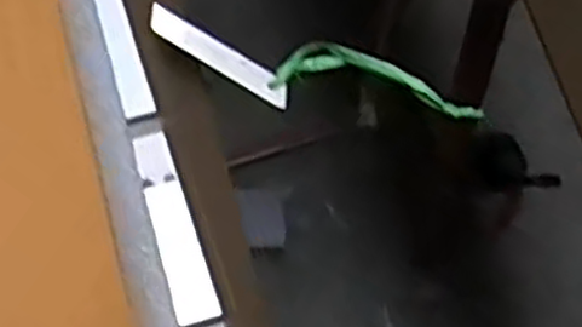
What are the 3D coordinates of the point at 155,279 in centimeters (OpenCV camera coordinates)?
(-7.6, 6.5, 48.9)

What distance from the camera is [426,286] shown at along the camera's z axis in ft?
4.444

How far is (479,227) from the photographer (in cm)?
129.9

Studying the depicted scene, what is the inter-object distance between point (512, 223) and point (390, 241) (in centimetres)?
19.0

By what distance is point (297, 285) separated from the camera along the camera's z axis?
1420mm

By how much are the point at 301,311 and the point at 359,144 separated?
283 millimetres

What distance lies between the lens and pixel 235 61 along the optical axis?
0.546 meters

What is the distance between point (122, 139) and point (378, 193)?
900 mm

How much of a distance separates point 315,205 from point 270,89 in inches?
35.30

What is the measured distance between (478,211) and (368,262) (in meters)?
0.199

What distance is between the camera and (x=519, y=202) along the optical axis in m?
1.261

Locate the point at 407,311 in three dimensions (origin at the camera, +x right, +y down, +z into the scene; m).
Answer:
(0.178, 0.228, 1.361)

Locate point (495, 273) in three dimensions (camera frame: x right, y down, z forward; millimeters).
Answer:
(301, 162, 1316)

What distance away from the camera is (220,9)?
1.730 meters

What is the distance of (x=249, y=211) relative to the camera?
4.515 ft

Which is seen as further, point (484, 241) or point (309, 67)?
point (484, 241)

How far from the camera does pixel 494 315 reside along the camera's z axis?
1324mm

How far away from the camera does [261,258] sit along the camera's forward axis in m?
1.444

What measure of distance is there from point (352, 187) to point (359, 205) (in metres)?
0.032

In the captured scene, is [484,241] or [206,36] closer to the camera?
[206,36]
